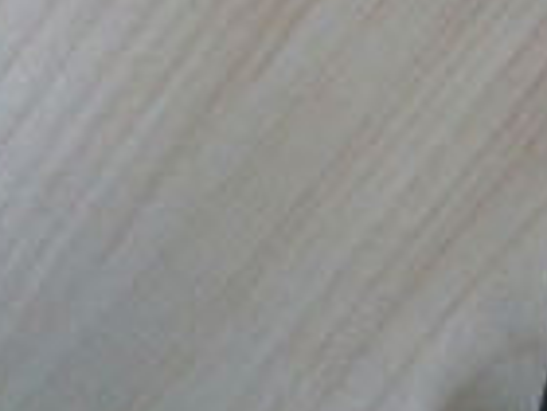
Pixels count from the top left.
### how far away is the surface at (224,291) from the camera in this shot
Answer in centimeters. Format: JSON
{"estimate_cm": 13.0}

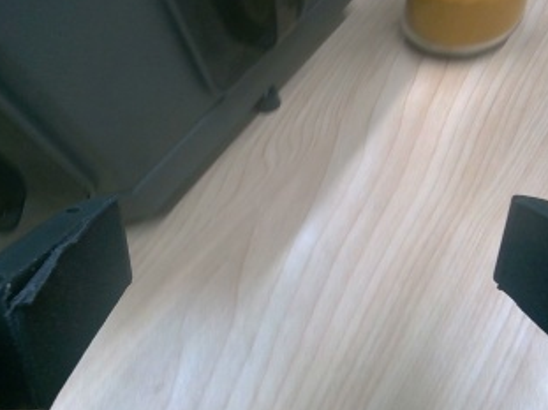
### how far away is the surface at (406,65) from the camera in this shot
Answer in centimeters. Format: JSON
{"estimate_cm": 25.9}

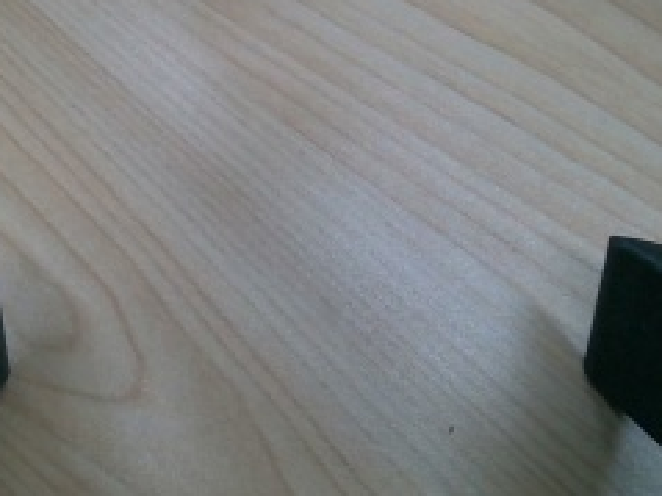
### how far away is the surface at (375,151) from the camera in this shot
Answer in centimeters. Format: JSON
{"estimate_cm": 12.5}

